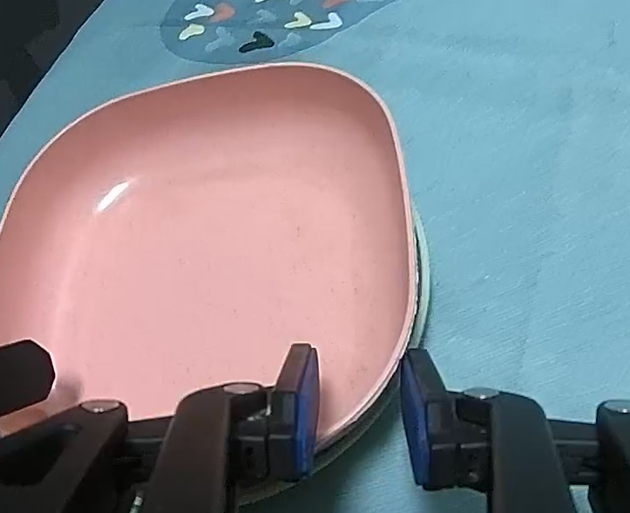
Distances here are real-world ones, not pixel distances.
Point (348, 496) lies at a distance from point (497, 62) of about 182 millimeters.
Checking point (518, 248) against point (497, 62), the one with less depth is point (518, 248).
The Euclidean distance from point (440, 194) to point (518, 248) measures 35 millimeters.
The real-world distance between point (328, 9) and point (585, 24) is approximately 123 millimeters.
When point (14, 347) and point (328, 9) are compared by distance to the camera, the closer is point (14, 347).
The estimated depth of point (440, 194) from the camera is 227 millimeters.
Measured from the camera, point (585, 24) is 256 millimeters away.
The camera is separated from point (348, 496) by 179 millimeters.
